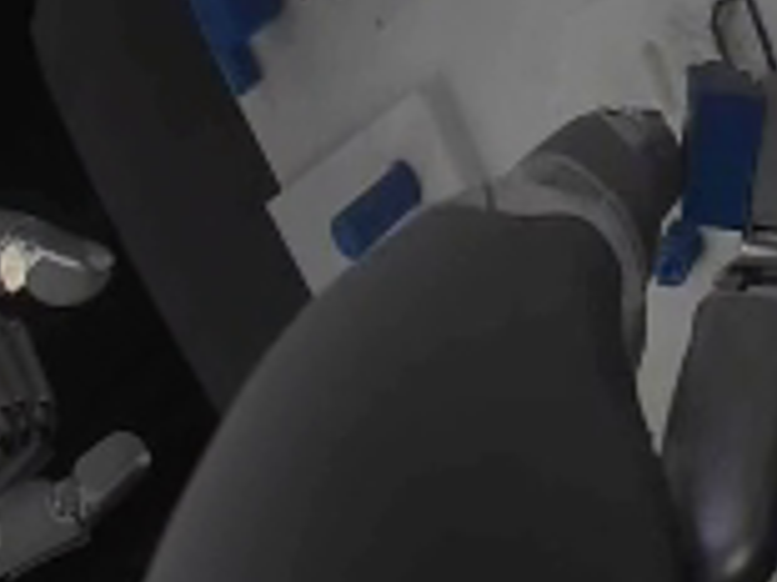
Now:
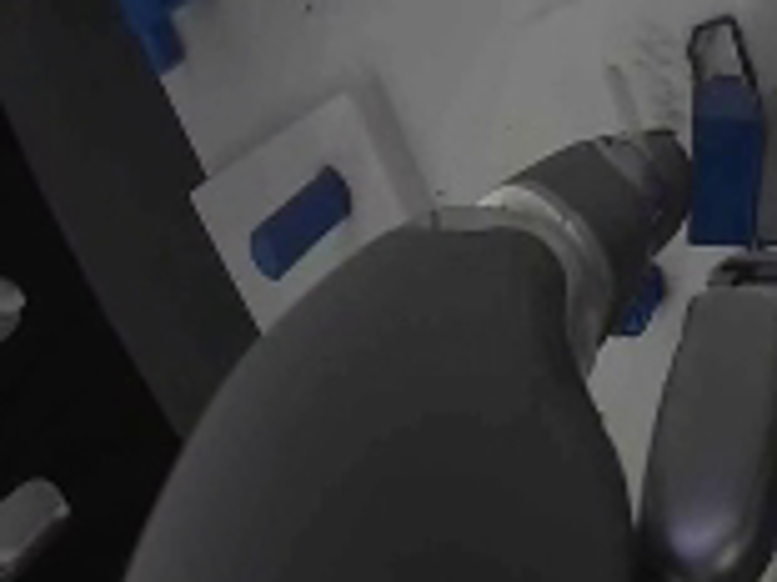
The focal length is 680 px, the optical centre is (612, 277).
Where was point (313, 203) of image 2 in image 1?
[386, 194]
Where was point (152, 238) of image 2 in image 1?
[227, 255]
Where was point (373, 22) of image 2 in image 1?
[439, 28]
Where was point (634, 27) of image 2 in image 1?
[665, 8]
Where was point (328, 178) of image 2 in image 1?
[399, 171]
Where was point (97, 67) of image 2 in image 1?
[175, 96]
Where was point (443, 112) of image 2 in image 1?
[503, 103]
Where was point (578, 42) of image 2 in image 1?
[619, 26]
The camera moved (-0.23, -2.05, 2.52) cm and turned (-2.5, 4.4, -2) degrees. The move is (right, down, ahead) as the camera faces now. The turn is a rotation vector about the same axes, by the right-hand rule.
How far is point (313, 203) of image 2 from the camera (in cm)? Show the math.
Same point in image 1: (386, 194)
Lens distortion: too large to triangulate
Depth by eye ≈ 21.6 cm
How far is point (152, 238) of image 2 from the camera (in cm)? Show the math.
Same point in image 1: (227, 255)
Lens distortion: too large to triangulate
Depth by eye ≈ 37.8 cm
